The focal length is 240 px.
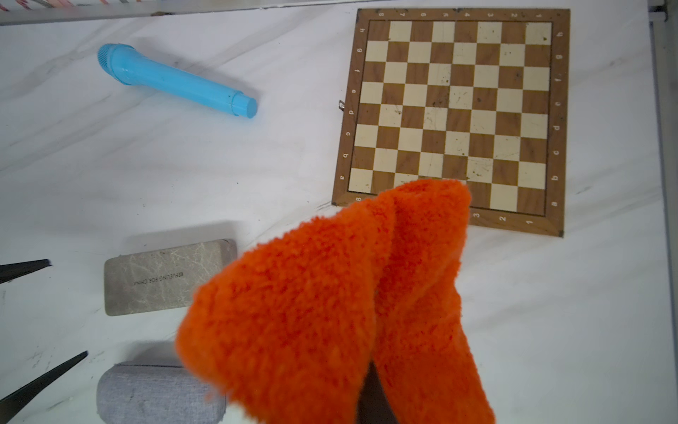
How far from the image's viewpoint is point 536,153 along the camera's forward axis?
253mm

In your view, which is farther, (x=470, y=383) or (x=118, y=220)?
(x=118, y=220)

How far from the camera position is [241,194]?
0.313m

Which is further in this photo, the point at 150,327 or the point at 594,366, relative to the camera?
the point at 150,327

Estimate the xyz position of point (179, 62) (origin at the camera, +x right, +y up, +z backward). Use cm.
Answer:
(-22.6, 19.7, -35.3)

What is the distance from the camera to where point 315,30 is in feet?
1.069

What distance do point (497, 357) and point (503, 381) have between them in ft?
0.073

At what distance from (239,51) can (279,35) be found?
6.2cm

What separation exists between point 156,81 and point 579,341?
57.0 centimetres

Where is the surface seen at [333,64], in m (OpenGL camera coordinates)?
(0.004, 0.173, -0.315)

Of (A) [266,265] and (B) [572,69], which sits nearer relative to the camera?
(A) [266,265]

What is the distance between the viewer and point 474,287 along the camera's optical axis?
261mm

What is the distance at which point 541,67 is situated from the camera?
263 millimetres

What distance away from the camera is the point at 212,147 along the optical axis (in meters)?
0.327

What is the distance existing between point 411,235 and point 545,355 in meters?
0.281

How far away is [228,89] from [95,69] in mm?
264

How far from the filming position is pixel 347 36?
316 mm

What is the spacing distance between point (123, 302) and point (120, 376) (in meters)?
0.076

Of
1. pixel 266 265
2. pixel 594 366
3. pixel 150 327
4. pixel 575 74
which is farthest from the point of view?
pixel 150 327

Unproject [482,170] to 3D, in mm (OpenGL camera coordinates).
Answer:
(166, 34, -259)

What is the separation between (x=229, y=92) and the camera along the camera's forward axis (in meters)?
0.302

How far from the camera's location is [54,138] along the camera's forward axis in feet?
1.217

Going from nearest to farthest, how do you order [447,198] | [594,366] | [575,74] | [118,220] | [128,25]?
[447,198] < [594,366] < [575,74] < [118,220] < [128,25]
